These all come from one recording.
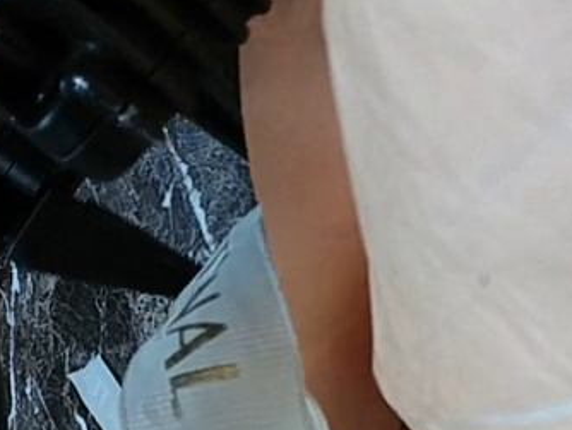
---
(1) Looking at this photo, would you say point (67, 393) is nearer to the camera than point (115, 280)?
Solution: No
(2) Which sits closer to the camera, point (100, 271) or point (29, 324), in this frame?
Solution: Point (100, 271)
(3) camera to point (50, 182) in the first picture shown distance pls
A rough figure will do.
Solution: 0.13 m
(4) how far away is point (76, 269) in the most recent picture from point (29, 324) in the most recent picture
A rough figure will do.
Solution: 0.21 m
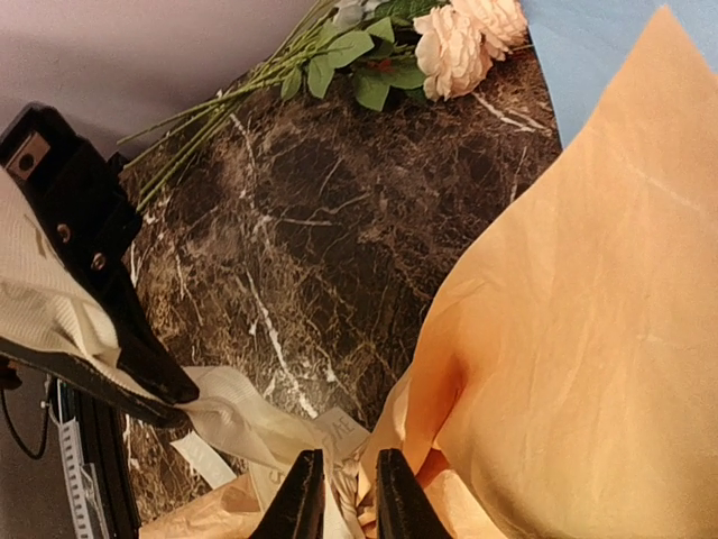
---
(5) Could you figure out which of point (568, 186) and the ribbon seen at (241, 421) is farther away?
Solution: The ribbon seen at (241, 421)
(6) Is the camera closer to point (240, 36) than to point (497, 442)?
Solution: No
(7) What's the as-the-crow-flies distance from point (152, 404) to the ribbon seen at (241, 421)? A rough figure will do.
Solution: 0.03 m
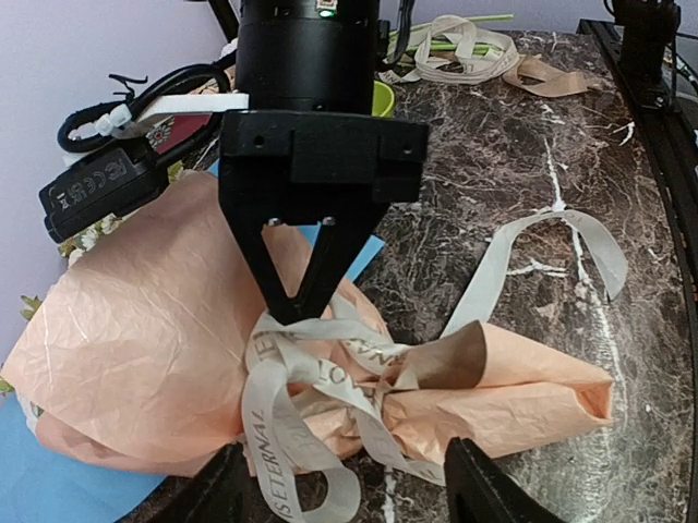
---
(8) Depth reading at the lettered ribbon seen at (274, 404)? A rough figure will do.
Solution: 0.16 m
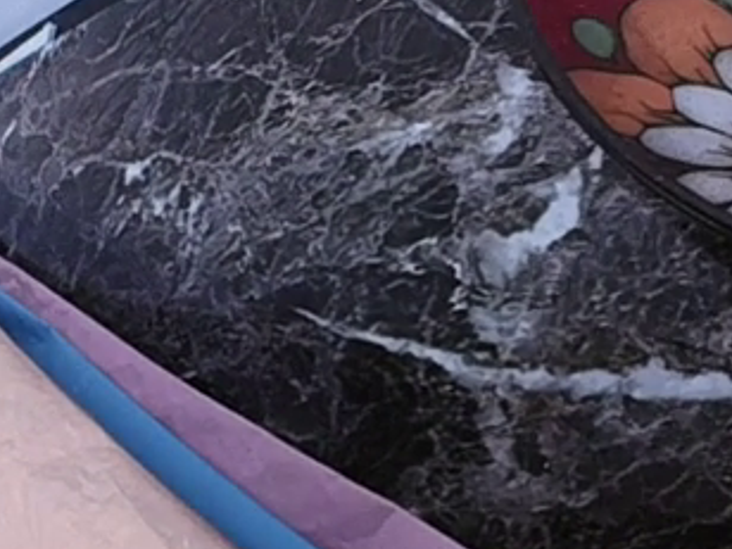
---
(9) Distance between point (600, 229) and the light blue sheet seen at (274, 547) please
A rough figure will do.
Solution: 0.08 m
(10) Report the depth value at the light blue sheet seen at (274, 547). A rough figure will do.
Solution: 0.14 m
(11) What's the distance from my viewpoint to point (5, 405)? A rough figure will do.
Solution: 0.19 m
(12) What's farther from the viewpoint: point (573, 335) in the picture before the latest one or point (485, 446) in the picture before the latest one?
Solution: Point (573, 335) in the picture before the latest one
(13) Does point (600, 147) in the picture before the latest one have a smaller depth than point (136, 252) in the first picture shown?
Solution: No
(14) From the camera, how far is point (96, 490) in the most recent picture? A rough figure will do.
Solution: 0.16 m
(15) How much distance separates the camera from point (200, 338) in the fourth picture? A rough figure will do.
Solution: 0.19 m
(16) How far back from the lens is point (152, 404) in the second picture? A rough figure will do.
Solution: 0.08 m
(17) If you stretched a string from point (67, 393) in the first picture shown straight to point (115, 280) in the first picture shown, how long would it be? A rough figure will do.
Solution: 0.17 m
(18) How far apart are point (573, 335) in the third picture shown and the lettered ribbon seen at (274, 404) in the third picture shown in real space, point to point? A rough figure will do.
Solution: 0.21 m
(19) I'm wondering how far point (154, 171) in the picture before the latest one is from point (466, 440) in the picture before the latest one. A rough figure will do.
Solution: 0.13 m
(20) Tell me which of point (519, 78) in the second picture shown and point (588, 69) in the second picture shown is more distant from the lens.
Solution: Point (519, 78) in the second picture shown
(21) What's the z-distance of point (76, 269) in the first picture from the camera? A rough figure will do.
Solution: 0.13 m
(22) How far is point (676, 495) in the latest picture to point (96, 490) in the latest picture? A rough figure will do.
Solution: 0.11 m
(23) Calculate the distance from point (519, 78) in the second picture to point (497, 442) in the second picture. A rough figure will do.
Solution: 0.28 m
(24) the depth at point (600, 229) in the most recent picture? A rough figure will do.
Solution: 0.14 m
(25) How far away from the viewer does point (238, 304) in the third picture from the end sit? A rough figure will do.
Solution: 0.28 m
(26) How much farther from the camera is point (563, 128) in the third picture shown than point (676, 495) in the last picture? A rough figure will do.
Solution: 0.22 m
